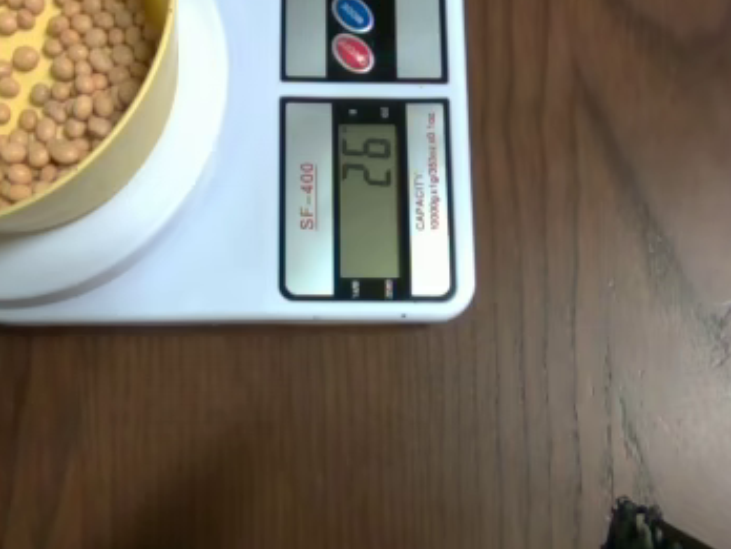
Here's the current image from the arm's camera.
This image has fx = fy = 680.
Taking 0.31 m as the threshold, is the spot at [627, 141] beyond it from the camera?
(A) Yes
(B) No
B

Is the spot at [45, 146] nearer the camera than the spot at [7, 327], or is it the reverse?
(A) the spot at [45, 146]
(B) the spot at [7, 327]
A

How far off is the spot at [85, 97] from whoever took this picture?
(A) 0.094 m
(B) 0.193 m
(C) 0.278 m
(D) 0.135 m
B

